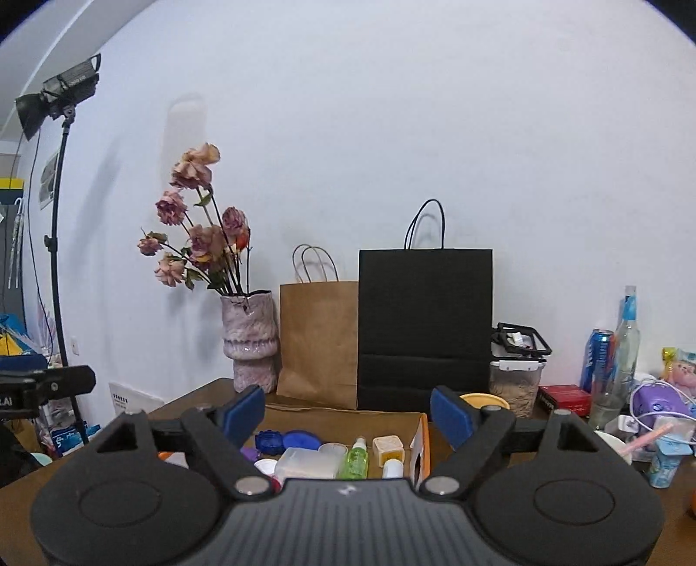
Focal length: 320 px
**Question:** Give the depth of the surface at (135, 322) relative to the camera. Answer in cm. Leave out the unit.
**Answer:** 101.4

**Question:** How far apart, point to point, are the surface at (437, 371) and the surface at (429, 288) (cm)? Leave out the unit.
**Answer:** 15.4

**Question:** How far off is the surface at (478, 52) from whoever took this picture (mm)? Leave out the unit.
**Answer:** 539

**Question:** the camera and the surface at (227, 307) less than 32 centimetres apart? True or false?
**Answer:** False

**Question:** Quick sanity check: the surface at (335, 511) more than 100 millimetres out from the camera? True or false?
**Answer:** False

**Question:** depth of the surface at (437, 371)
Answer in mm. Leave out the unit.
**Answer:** 578

